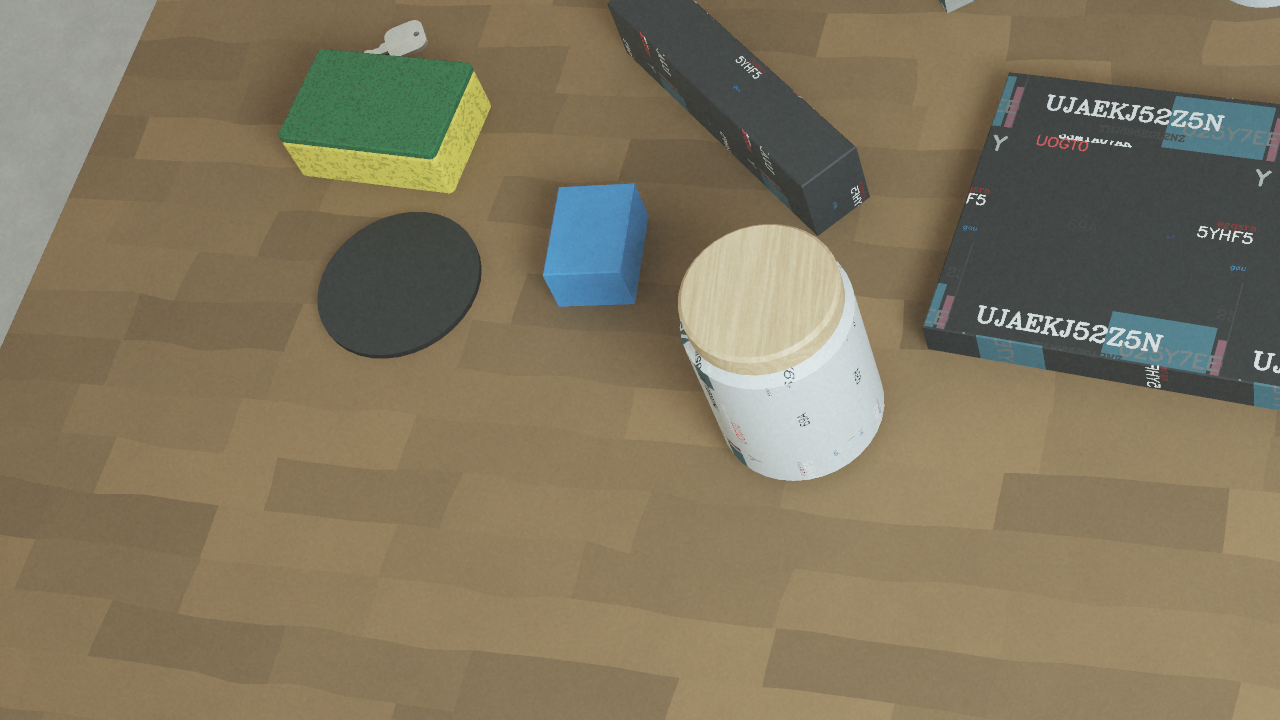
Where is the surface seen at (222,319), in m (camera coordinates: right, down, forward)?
(-0.244, -0.024, 1.202)

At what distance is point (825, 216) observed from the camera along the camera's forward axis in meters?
1.116

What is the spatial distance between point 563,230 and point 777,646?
0.269 m

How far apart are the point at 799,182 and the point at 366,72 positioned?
0.290 metres

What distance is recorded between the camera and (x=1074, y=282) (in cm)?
104.1

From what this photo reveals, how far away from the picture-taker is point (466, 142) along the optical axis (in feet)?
3.974

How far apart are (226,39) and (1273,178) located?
661 mm

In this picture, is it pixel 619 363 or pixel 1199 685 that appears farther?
pixel 619 363

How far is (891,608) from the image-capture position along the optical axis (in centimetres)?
99.7

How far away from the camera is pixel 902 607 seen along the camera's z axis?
3.268 ft

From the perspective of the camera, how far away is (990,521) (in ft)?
3.308

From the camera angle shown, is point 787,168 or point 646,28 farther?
point 646,28

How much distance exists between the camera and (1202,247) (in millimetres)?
1033

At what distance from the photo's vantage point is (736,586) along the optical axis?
102.5 cm

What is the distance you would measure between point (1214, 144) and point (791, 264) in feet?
0.822

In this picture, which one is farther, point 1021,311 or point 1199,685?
point 1021,311

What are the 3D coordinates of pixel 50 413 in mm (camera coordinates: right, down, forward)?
(-343, 31, 1198)
